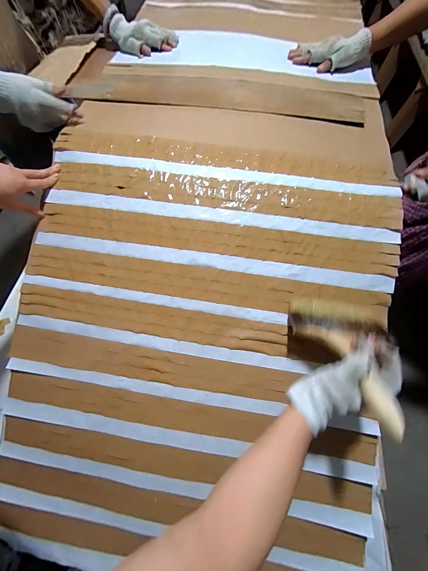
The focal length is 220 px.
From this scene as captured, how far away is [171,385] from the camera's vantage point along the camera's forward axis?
39.8 cm

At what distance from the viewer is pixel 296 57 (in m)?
0.574

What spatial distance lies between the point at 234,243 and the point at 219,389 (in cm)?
27.4

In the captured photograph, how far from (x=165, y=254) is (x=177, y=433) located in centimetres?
33.4

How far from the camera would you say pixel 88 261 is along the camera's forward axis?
41.5cm

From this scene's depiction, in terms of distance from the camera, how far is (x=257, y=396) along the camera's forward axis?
398mm

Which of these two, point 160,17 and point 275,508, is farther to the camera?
point 160,17

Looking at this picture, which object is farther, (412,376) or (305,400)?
(412,376)

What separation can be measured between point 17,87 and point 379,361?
0.784 metres

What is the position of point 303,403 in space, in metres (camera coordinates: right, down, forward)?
(0.123, 0.164, 0.301)

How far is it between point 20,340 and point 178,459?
38.5 cm

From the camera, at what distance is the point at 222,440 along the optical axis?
1.285 ft

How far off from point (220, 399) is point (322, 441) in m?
0.191

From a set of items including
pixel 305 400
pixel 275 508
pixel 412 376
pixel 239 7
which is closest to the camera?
pixel 275 508

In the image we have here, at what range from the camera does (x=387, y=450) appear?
1.217 m

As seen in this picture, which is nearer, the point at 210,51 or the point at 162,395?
the point at 162,395

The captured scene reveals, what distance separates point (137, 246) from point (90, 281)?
11.6 centimetres

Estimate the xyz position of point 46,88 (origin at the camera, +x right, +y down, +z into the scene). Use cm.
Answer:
(-33.9, -39.6, 42.4)

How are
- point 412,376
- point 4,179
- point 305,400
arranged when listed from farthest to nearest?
point 412,376, point 4,179, point 305,400

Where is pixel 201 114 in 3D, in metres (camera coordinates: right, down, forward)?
(-0.030, -0.384, 0.487)

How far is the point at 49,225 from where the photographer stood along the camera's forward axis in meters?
0.427

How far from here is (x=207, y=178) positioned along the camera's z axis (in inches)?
17.02

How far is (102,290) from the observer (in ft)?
1.365
